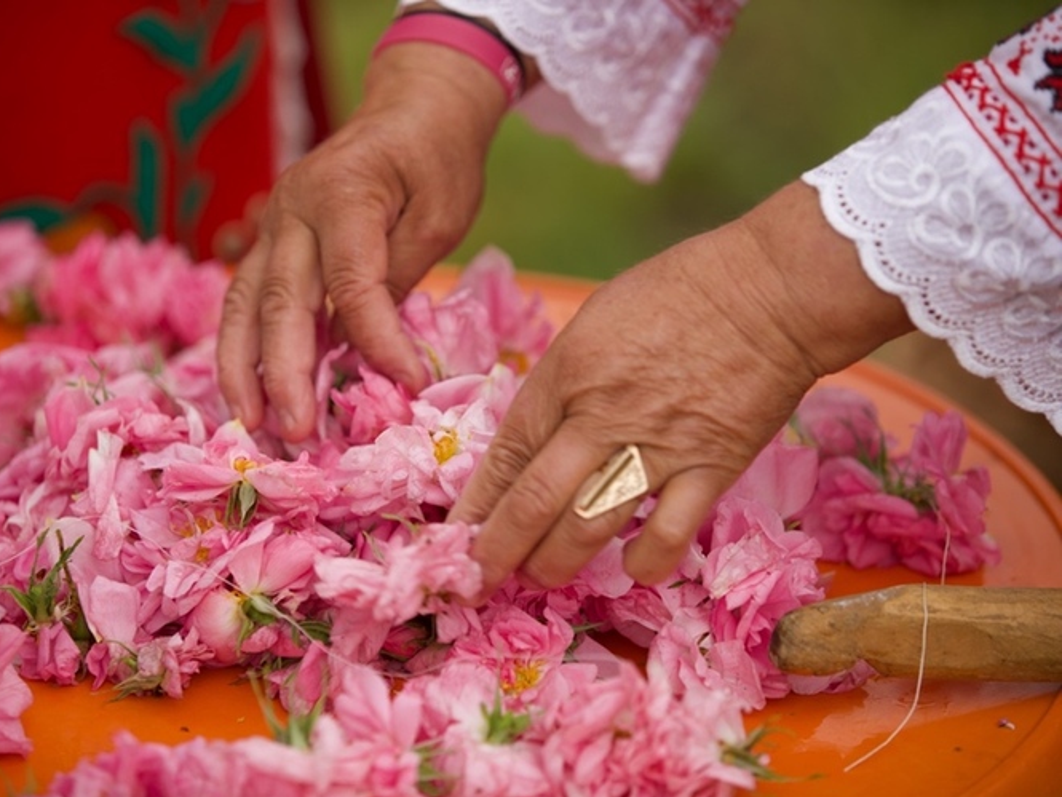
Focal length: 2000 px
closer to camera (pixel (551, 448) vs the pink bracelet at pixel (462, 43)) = pixel (551, 448)
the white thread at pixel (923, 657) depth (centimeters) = 69.7
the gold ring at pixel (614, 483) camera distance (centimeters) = 68.1
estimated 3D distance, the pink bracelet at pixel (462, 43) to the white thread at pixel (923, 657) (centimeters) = 35.3
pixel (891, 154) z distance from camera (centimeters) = 68.1
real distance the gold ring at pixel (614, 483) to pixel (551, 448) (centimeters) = 2.4
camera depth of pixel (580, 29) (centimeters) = 92.0
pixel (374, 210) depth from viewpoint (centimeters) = 82.2
